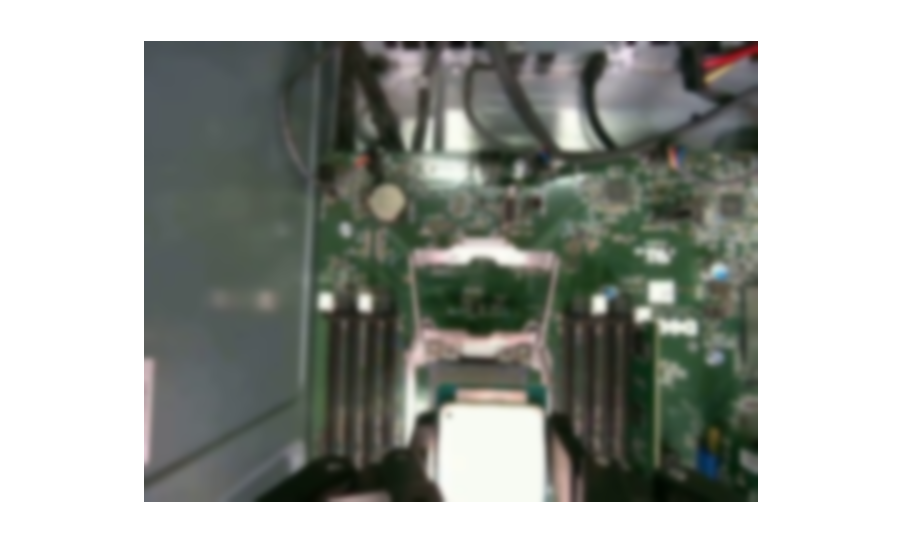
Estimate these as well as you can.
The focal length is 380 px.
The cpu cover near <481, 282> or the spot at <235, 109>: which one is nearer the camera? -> the spot at <235, 109>
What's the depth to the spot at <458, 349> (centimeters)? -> 19.5 cm
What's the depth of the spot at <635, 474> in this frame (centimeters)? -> 10.6 cm
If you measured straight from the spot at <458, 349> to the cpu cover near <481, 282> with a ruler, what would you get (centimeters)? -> 3.7 cm
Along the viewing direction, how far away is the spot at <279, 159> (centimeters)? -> 17.3 cm
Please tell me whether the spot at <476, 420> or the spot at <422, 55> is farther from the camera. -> the spot at <422, 55>
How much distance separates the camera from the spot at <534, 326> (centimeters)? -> 19.9 cm
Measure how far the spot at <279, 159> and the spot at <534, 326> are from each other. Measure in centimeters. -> 14.8 cm
